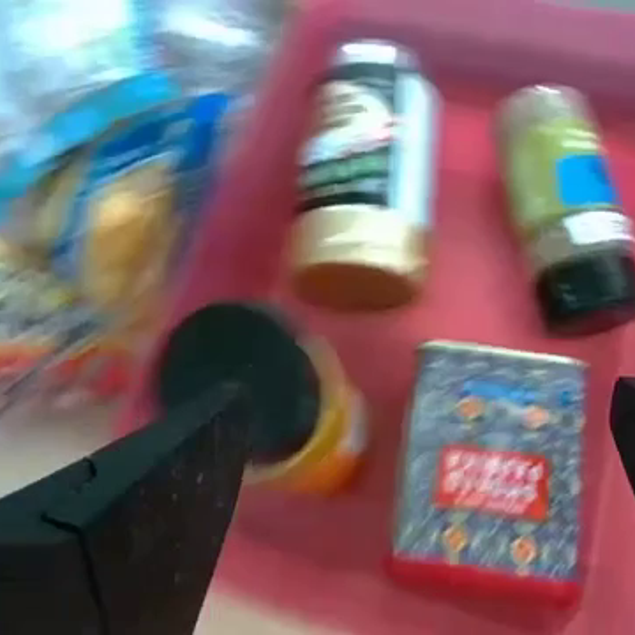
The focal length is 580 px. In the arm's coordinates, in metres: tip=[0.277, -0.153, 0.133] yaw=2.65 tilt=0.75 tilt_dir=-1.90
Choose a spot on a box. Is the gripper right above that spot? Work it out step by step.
Box: at (491, 463)
Spot straight below the gripper: (459, 475)
Error right in the picture ≈ 0.011 m
Error up in the picture ≈ 0.005 m
Picture right, in the arm's axes = (cos(yaw), sin(yaw)) = (cos(2.65), sin(2.65)) = (-0.882, 0.472)
Picture up, in the arm's axes = (-sin(yaw), cos(yaw)) = (-0.472, -0.882)
Move = error right * picture right + error up * picture up = 0.011 * (-0.882, 0.472) + 0.005 * (-0.472, -0.882) = (-0.012, 0.001) m
Target = tip + move = (0.277, -0.153) + (-0.012, 0.001) = (0.265, -0.152) m
Distance to move = sqrt((-0.012)^2 + 0.001^2) = 0.012 m
Lined up (within 0.02 m)? 0.012 < 0.02, so yes
